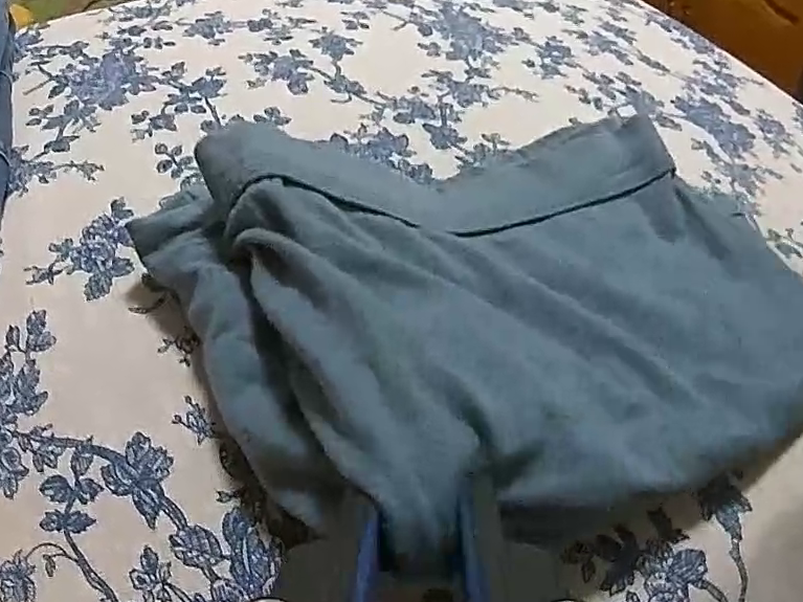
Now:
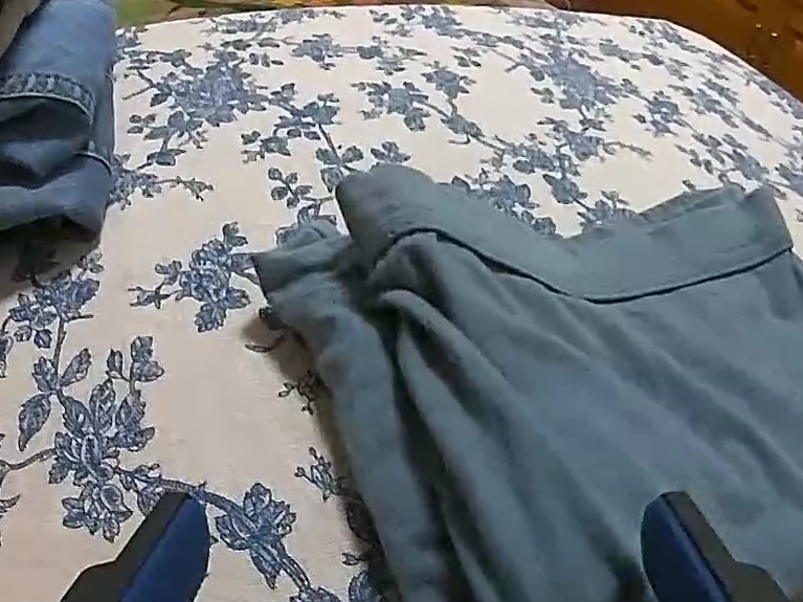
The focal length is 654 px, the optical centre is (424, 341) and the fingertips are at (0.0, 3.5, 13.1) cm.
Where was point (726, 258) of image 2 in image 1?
[601, 184]
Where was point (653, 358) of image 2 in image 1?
[521, 282]
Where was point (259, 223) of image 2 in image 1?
[144, 196]
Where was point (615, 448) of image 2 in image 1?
[479, 364]
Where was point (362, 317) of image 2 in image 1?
[224, 267]
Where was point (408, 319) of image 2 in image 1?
[259, 261]
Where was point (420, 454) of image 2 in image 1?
[275, 387]
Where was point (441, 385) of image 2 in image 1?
[289, 319]
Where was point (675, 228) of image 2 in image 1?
[548, 160]
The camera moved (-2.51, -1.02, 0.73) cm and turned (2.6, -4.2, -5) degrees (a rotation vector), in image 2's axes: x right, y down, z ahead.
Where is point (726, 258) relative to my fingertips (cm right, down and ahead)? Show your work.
In image 1: (601, 184)
Lens distortion: too large to triangulate
Estimated depth ≈ 22.6 cm
Right of the camera ≈ 11.3 cm
Down from the camera ≈ -3.2 cm
Offset = (right, down, depth) - fingertips = (11.3, -3.2, 22.6) - (0.0, 3.5, 13.1) = (11.3, -6.7, 9.5) cm
Is that point where the fingertips would close? no
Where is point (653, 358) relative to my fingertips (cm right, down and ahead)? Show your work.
In image 1: (521, 282)
Lens distortion: too large to triangulate
Estimated depth ≈ 18.0 cm
Right of the camera ≈ 6.6 cm
Down from the camera ≈ 0.5 cm
Offset = (right, down, depth) - fingertips = (6.6, 0.5, 18.0) - (0.0, 3.5, 13.1) = (6.6, -3.0, 4.9) cm
Is that point where the fingertips would close? no
